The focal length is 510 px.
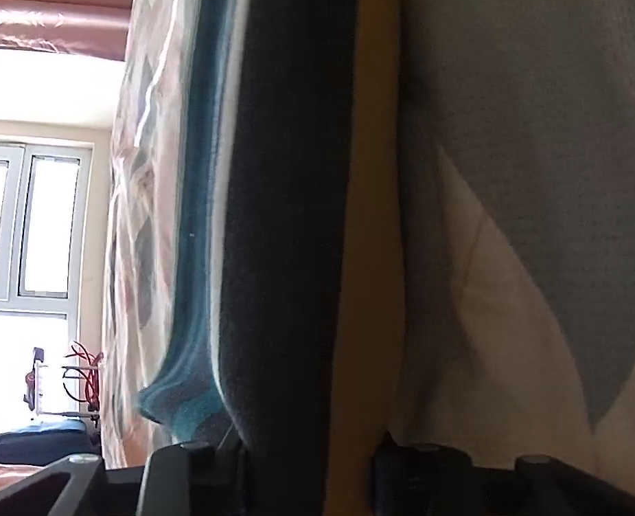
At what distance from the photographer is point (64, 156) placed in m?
2.286

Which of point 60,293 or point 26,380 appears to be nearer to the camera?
point 26,380

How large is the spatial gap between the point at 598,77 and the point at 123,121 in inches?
37.25

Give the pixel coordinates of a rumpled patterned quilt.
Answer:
(146, 207)

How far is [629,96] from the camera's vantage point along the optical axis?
0.075 metres

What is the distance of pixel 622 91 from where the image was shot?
7.6 cm

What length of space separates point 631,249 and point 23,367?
93.81 inches

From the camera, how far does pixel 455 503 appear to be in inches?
2.89

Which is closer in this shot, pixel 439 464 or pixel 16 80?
pixel 439 464

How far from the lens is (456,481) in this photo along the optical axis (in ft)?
0.264

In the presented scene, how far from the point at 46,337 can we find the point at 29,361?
163 millimetres

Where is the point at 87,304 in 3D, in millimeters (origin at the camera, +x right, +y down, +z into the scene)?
(-1025, 194, 2110)

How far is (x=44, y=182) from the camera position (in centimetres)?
222.3

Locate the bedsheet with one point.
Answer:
[561, 173]

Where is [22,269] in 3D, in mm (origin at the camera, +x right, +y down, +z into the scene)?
(-1384, 31, 2120)

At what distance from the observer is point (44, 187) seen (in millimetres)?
2224

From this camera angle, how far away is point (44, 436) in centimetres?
164.4

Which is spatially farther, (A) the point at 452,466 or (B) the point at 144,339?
(B) the point at 144,339

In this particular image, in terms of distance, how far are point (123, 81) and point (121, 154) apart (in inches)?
8.70
